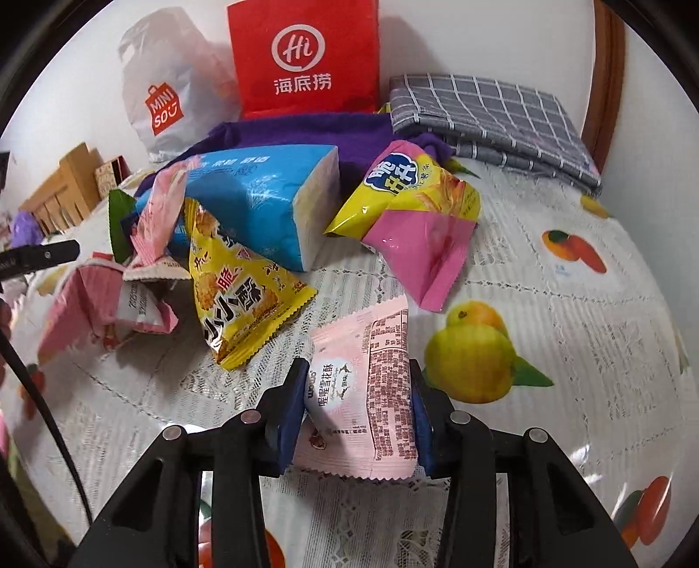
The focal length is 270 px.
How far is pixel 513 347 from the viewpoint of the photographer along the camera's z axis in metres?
0.133

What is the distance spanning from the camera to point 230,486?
0.153 ft

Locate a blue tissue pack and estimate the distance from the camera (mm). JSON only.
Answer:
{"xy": [267, 206], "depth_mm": 141}

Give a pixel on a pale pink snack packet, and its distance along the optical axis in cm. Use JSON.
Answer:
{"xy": [363, 385], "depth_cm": 9.5}

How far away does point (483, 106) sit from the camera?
1.061ft

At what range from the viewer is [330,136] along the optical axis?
0.345m

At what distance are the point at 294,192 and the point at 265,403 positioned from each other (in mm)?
109

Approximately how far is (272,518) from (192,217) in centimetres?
15.2

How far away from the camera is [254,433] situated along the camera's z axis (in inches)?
2.68

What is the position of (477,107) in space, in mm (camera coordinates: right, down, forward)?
(195, -302, 317)

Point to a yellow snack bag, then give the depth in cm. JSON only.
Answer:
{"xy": [238, 297], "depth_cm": 12.9}

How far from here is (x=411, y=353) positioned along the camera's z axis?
134 millimetres

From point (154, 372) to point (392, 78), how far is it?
537 mm

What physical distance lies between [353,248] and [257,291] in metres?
0.079

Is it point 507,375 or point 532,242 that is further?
point 532,242

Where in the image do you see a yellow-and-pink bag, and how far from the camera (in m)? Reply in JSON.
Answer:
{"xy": [411, 219], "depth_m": 0.140}

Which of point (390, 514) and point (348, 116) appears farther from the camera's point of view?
point (348, 116)

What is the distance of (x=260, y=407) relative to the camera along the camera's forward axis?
0.264 ft

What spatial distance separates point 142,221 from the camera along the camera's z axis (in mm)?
130

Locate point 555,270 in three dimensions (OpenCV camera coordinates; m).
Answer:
(0.161, -0.022, 0.171)

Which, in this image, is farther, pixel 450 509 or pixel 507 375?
pixel 507 375
